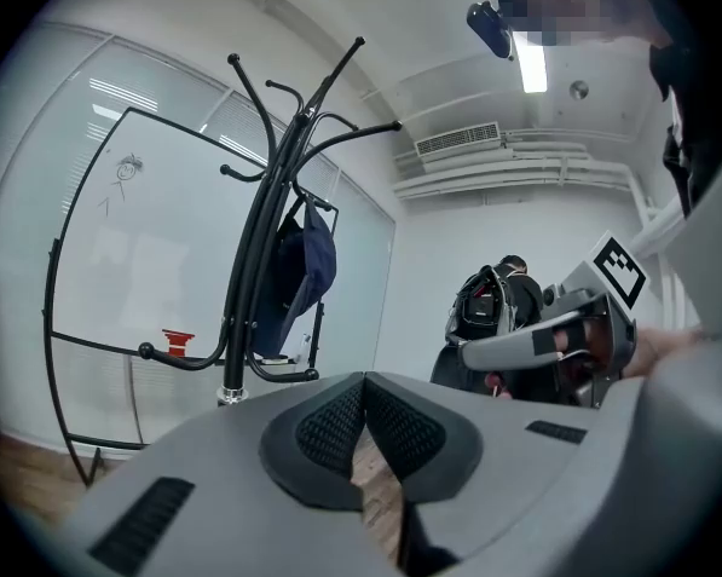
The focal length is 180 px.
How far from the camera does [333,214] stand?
101.4 cm

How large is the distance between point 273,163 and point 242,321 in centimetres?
25.9

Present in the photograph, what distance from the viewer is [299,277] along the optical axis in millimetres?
327

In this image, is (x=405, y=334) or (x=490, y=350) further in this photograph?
(x=405, y=334)

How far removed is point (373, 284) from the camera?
200.5cm

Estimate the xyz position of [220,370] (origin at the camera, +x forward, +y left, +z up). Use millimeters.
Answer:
(872, 819, -485)

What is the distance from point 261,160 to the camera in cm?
99.3

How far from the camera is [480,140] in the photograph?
127.2cm

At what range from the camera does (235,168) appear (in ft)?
1.977

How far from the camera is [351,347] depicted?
5.815 feet

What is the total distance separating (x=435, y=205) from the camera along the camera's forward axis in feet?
7.208

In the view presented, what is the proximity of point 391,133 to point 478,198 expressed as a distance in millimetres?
1483

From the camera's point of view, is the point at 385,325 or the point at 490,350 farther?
the point at 385,325

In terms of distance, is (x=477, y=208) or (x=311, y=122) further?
(x=477, y=208)

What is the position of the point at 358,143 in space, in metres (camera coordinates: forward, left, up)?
(1.670, 0.036, 1.588)

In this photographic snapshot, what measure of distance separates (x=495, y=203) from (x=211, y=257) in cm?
266.2

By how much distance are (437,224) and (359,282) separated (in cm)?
126.5
